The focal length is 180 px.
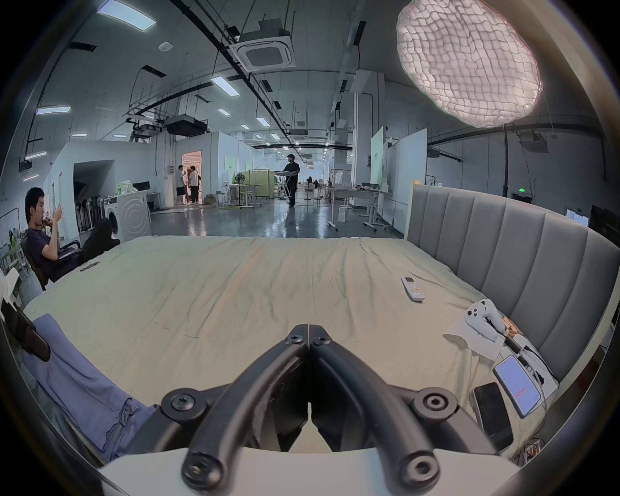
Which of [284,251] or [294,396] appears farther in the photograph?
[284,251]

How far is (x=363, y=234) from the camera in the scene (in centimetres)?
303.2

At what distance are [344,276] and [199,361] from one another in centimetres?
50.1

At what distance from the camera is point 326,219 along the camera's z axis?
4.07 meters

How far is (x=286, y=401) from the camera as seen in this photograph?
6.3 cm

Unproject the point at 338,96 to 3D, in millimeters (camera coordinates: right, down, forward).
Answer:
(1020, -5470, 5094)

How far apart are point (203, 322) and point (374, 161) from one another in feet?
14.60

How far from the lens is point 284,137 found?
6563 mm

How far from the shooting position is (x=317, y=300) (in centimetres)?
49.4

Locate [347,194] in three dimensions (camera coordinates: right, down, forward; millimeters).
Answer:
(653, -929, 3057)

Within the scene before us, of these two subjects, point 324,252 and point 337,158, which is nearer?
point 324,252

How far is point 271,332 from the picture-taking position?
0.37 metres

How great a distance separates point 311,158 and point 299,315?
7028mm

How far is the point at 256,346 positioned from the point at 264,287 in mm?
229

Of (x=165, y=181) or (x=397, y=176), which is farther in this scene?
(x=165, y=181)

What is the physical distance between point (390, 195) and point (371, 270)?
3430mm

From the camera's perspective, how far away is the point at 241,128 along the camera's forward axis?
6.22 meters

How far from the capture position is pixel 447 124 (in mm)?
4989

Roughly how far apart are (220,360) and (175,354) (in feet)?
0.34

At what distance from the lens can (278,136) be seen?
6536 mm

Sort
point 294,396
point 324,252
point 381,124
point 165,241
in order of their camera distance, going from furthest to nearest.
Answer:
point 381,124, point 165,241, point 324,252, point 294,396

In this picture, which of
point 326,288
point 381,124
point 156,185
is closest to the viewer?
point 326,288

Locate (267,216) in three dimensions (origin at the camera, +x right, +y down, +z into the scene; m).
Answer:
(-1.031, -0.783, 4.341)
